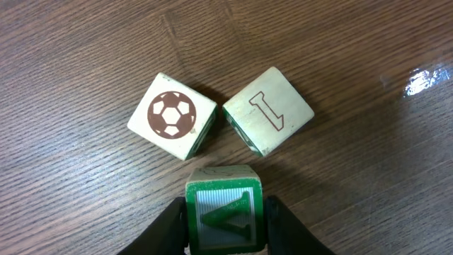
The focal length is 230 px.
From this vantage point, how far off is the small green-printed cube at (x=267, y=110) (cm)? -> 10.2
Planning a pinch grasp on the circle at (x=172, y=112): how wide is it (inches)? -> 0.8
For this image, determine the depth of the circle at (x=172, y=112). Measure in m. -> 0.102
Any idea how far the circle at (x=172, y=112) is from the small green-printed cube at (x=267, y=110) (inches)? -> 1.7
